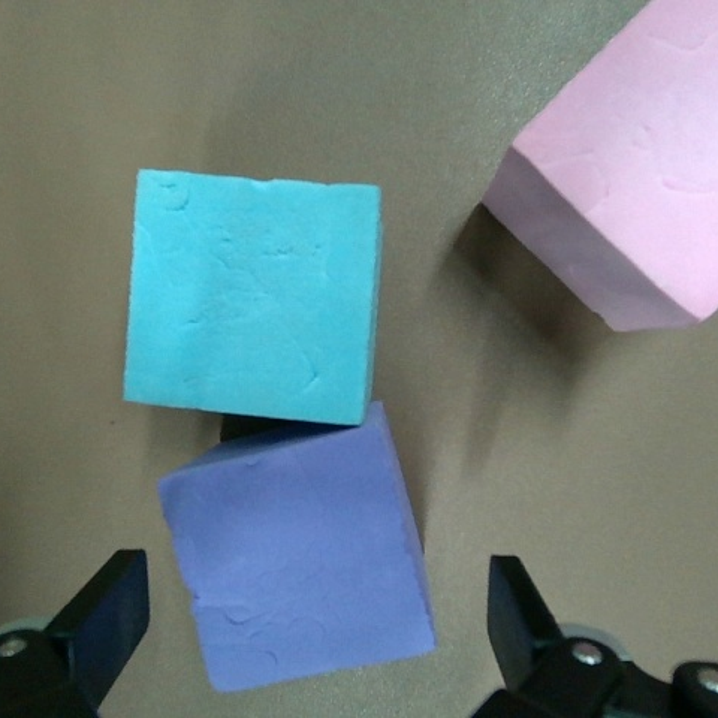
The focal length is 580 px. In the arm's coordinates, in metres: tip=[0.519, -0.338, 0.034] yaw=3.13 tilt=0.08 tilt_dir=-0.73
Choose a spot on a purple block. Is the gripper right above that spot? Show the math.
Purple block: pixel (289, 519)
Where the gripper would land: (319, 584)
Gap right in the picture ≈ -0.005 m
Gap up in the picture ≈ 0.024 m
Picture right, in the arm's axes = (cos(yaw), sin(yaw)) = (cos(3.13), sin(3.13)) = (-1.000, 0.012)
Picture up, in the arm's axes = (-sin(yaw), cos(yaw)) = (-0.012, -1.000)
Move = gap right × picture right + gap up × picture up = -0.005 × (-1.000, 0.012) + 0.024 × (-0.012, -1.000) = (0.005, -0.024) m
New position = tip + move = (0.519, -0.338) + (0.005, -0.024) = (0.524, -0.362) m
Length of the move = √(0.005² + (-0.024)²) = 0.025 m
Lined up (within 0.02 m)? 0.025 ≥ 0.02, so no
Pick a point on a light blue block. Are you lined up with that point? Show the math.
Light blue block: pixel (253, 299)
Where the gripper would land: (319, 584)
Gap right in the picture ≈ -0.013 m
Gap up in the picture ≈ 0.080 m
Picture right, in the arm's axes = (cos(yaw), sin(yaw)) = (cos(3.13), sin(3.13)) = (-1.000, 0.012)
Picture up, in the arm's axes = (-sin(yaw), cos(yaw)) = (-0.012, -1.000)
Move = gap right × picture right + gap up × picture up = -0.013 × (-1.000, 0.012) + 0.080 × (-0.012, -1.000) = (0.012, -0.080) m
New position = tip + move = (0.519, -0.338) + (0.012, -0.080) = (0.531, -0.418) m
Length of the move = √(0.012² + (-0.080)²) = 0.081 m
Lined up (within 0.02 m)? 0.081 ≥ 0.02, so no
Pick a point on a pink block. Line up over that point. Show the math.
Pink block: pixel (672, 171)
Where the gripper would land: (319, 584)
Gap right in the picture ≈ 0.089 m
Gap up in the picture ≈ 0.107 m
Picture right, in the arm's axes = (cos(yaw), sin(yaw)) = (cos(3.13), sin(3.13)) = (-1.000, 0.012)
Picture up, in the arm's axes = (-sin(yaw), cos(yaw)) = (-0.012, -1.000)
Move = gap right × picture right + gap up × picture up = 0.089 × (-1.000, 0.012) + 0.107 × (-0.012, -1.000) = (-0.090, -0.106) m
New position = tip + move = (0.519, -0.338) + (-0.090, -0.106) = (0.429, -0.444) m
Length of the move = √((-0.090)² + (-0.106)²) = 0.139 m
Lined up already (within 0.02 m)? 0.139 ≥ 0.02, so no
